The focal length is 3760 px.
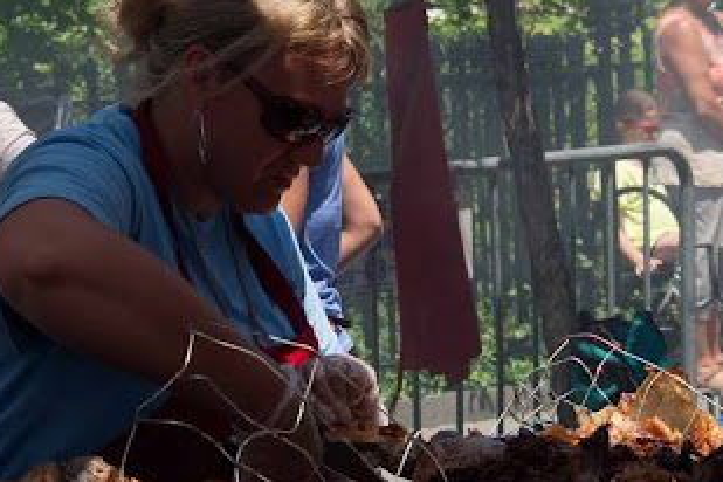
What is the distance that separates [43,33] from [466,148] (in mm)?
3637

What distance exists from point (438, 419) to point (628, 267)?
4.37 ft

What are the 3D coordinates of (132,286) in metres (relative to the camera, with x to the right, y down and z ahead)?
(-0.28, 0.06, 4.59)

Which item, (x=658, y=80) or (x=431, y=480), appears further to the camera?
(x=658, y=80)

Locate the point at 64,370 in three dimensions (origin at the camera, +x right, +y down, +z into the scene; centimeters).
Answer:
(-40, 17, 505)

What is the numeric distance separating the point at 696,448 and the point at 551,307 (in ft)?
19.1

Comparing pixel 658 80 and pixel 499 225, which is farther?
pixel 658 80

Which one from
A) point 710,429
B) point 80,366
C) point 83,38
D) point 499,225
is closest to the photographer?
point 80,366

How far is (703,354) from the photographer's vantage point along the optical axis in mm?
14331

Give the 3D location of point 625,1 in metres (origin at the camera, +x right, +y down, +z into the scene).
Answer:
(2.00, -1.81, 28.43)

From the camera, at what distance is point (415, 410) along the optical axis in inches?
542

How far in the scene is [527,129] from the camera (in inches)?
461

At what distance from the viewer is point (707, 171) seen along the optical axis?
18.1 m

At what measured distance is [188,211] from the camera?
5427 millimetres

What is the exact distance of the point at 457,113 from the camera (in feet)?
73.4

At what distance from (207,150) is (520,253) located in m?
10.9

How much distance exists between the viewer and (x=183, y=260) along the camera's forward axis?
17.6 feet

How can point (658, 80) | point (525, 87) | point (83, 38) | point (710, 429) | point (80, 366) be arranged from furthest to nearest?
point (83, 38) → point (658, 80) → point (525, 87) → point (710, 429) → point (80, 366)

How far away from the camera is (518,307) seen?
16.0 m

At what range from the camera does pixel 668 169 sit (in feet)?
68.9

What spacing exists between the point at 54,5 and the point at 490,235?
948 cm

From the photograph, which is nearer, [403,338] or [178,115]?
[178,115]

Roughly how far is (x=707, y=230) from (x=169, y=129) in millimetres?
13882
